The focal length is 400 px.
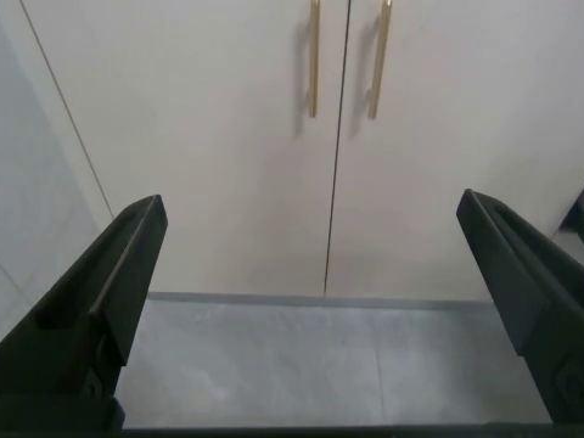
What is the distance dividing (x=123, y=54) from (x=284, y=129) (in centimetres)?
23.0

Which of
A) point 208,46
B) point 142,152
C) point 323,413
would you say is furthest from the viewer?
point 323,413

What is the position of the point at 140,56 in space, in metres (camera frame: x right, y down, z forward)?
(-0.193, -0.207, 0.503)

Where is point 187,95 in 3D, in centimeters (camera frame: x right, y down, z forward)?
(-14.2, -16.8, 54.0)

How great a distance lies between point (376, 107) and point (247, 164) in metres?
0.213

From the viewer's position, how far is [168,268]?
802 millimetres

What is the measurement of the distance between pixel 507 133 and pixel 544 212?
0.187 meters

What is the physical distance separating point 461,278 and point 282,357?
1.351 ft

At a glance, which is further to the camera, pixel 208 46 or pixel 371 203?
pixel 371 203

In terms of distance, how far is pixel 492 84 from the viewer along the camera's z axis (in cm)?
51.2

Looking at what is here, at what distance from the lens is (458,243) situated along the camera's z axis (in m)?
0.723

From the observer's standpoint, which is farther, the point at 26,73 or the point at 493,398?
the point at 493,398

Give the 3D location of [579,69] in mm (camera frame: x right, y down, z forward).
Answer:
(356, -184, 493)

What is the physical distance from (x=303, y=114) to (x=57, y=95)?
0.344 m

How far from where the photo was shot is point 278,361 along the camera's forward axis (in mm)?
862

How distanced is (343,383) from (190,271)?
1.295 ft

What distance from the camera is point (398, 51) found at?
48.8cm

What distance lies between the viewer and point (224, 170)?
628 mm

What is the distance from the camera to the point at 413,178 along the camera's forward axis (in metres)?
0.625

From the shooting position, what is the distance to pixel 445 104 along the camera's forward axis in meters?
0.535

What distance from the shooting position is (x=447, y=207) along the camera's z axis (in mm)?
663

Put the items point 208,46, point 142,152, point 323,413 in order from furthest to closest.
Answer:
point 323,413, point 142,152, point 208,46

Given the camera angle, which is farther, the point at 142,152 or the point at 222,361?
the point at 222,361
